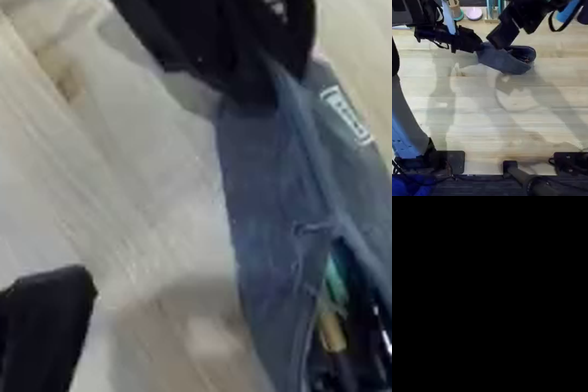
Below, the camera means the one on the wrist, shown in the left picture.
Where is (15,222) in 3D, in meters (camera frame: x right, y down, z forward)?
(-0.104, 0.016, 0.430)

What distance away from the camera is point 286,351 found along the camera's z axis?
0.38 m

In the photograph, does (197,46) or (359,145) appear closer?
(197,46)

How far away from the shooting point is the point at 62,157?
0.43 m

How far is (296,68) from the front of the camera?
1.168ft

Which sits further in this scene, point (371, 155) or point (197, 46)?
point (371, 155)

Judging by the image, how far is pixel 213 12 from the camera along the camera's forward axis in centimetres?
32.2

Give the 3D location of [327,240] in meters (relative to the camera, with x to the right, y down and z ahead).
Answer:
(0.063, 0.021, 0.339)

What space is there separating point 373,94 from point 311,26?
0.325 feet

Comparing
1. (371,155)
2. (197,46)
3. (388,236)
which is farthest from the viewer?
(371,155)

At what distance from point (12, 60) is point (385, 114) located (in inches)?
8.82

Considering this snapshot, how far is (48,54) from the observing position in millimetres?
441

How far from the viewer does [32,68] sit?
44.0 cm

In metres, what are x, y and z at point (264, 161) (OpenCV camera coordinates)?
(0.035, -0.017, 0.369)

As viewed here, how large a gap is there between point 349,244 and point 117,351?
0.523 feet

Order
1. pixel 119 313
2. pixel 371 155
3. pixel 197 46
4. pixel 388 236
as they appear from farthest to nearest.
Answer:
pixel 119 313 → pixel 371 155 → pixel 388 236 → pixel 197 46

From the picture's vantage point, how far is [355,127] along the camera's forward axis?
0.39 meters

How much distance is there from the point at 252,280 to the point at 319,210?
0.07 meters

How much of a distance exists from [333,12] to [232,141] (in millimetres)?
114

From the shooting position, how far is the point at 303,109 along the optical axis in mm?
342

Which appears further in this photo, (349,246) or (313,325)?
(313,325)

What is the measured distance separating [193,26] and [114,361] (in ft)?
0.66

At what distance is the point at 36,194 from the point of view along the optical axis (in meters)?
0.43
